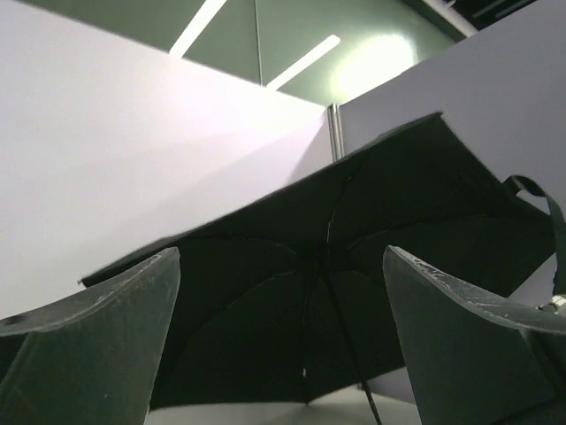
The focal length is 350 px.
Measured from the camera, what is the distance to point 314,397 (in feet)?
3.186

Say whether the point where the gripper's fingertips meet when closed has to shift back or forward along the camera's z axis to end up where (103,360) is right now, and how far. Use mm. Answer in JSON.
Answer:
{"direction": "back", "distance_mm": 63}

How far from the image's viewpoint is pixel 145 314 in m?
0.111

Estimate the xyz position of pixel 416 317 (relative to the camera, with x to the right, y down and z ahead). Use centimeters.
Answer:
(4.3, 3.3, 11.3)

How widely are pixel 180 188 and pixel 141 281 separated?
0.798m

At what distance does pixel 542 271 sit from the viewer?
2.457ft

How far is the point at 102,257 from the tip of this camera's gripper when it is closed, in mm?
702

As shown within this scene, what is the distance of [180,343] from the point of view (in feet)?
2.483

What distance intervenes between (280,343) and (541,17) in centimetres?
101.1

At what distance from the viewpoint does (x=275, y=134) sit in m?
1.103

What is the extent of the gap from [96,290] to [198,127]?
0.893 meters

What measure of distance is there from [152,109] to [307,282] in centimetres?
57.4

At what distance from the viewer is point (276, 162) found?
1.086 m

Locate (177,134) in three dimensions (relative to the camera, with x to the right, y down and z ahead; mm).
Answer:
(-282, -210, 892)

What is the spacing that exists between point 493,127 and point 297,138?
573 millimetres

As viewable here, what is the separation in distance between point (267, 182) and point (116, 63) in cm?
49.7

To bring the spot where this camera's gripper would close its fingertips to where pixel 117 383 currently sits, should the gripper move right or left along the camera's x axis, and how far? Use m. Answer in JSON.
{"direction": "left", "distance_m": 0.044}

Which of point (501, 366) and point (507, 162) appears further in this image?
point (507, 162)

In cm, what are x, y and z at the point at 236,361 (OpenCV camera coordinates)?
(-12.0, 35.3, 83.2)

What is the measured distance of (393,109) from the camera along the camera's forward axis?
1.068 meters

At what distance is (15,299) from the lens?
0.614 m

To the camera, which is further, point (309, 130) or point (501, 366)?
point (309, 130)

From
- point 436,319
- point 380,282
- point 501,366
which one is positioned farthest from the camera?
point 380,282

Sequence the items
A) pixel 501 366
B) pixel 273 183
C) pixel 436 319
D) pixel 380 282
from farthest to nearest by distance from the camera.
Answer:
pixel 273 183 > pixel 380 282 > pixel 436 319 > pixel 501 366

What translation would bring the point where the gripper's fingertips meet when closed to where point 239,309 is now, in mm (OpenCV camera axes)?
(-109, 206, 670)

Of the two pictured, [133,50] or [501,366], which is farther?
[133,50]

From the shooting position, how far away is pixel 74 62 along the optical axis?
76.6 centimetres
